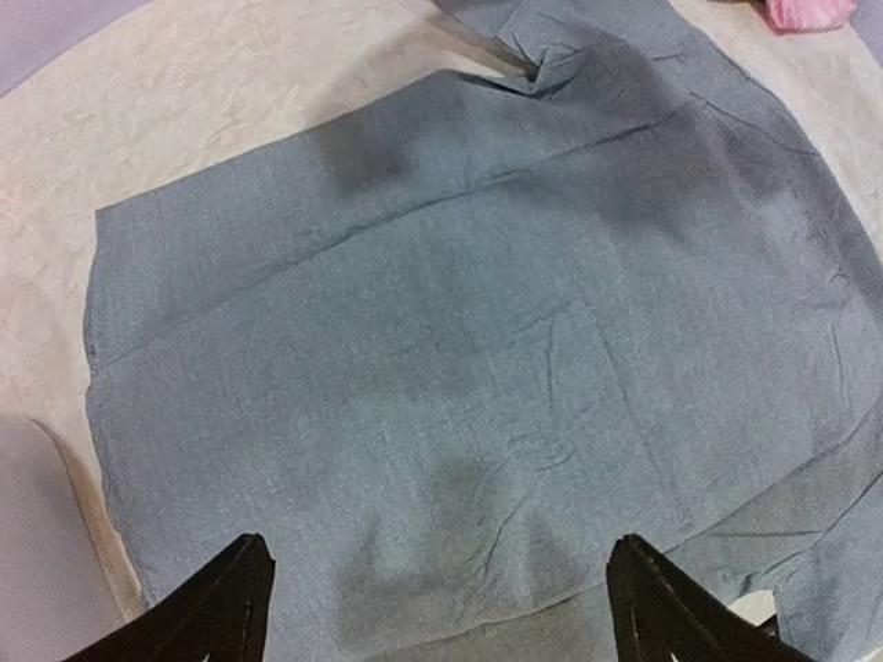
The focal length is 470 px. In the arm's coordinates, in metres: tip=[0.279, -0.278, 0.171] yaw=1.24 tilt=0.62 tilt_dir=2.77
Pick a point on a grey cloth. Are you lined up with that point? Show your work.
Grey cloth: pixel (479, 330)
Where the gripper would land if lowered vertically: (430, 472)
Offset right in the image ≈ 0.028 m
Offset up in the image ≈ 0.082 m
Image right, in the arm's axes = (cos(yaw), sin(yaw)) = (cos(1.24), sin(1.24)) = (0.325, 0.946)
Image up, in the arm's axes = (-sin(yaw), cos(yaw)) = (-0.946, 0.325)
Move = offset right · image right + offset up · image up = 0.028 · (0.325, 0.946) + 0.082 · (-0.946, 0.325) = (-0.068, 0.053) m
Target = tip + move = (0.279, -0.278) + (-0.068, 0.053) = (0.211, -0.225) m
Length of the move = √((-0.068)² + 0.053²) = 0.086 m
Lined up (within 0.02 m)? 0.086 ≥ 0.02, so no
